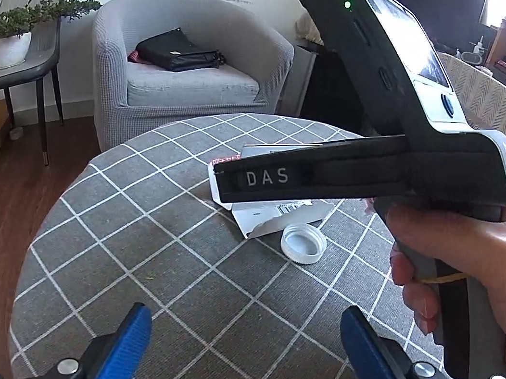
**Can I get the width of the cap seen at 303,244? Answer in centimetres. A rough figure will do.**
3 centimetres

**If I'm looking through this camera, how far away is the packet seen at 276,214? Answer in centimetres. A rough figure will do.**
22 centimetres

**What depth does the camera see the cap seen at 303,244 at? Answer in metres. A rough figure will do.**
0.21 metres

